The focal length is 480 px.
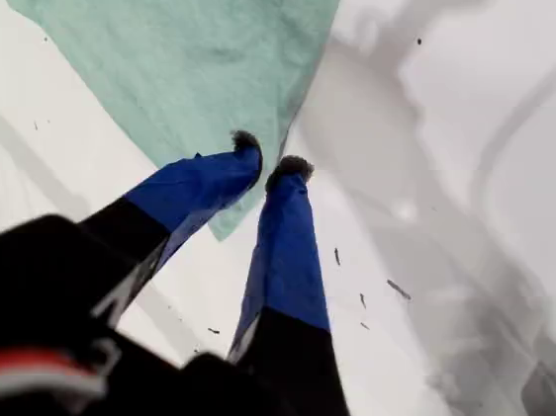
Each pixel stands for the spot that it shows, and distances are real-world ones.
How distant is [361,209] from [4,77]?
0.35 m

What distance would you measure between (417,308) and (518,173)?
100 mm

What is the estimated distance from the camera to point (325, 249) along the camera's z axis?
319 millimetres

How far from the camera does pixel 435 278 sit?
289 millimetres

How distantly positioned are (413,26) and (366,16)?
26 mm

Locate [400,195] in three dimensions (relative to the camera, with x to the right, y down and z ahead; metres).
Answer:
(0.071, -0.008, 0.286)

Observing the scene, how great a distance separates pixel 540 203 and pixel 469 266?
5.1cm

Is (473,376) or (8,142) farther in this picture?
(8,142)

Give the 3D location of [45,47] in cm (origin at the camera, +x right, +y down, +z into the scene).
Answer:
(-19.0, -13.1, 39.4)

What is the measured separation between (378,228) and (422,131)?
0.212ft

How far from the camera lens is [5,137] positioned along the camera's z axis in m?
0.46

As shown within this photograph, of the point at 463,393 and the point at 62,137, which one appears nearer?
the point at 463,393

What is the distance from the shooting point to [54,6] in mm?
370

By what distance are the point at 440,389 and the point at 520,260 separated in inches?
3.89

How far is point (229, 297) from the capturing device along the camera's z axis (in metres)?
0.37

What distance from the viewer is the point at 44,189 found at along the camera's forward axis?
0.45m

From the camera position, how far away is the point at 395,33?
0.26 meters

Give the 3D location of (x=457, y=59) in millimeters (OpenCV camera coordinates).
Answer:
(91, -76, 250)

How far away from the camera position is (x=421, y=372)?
309 mm

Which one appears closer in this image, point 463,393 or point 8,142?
point 463,393

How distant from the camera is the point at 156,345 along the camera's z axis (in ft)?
1.41
